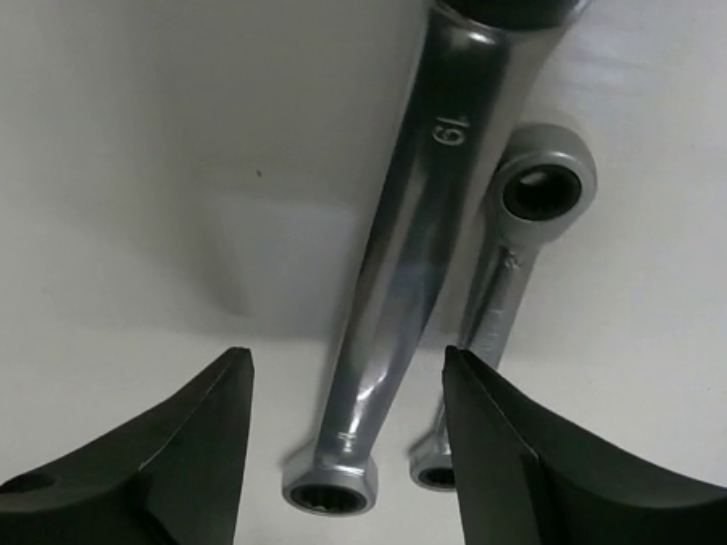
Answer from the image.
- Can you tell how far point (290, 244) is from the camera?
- 5.2in
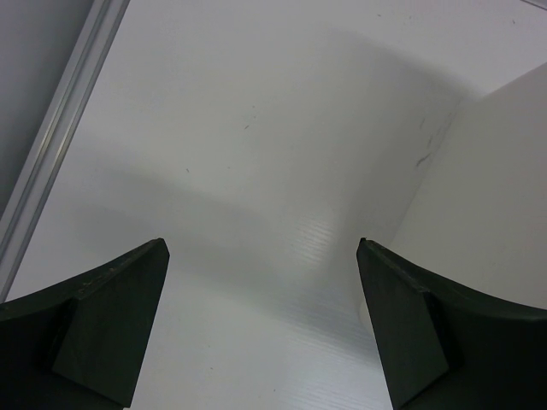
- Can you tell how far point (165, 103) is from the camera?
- 13.5in
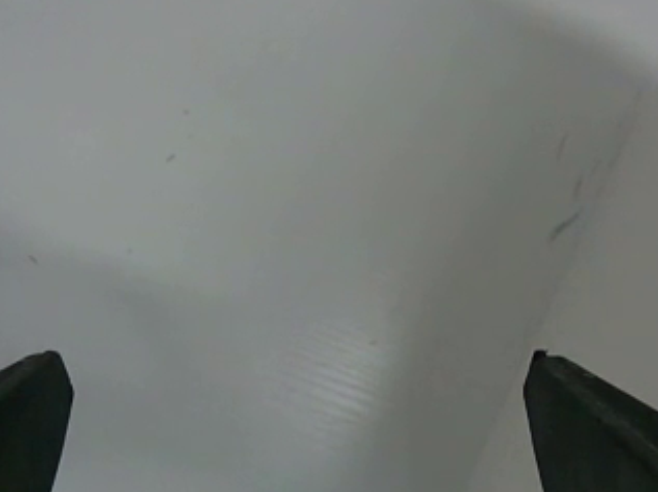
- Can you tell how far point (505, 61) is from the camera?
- 15.7in
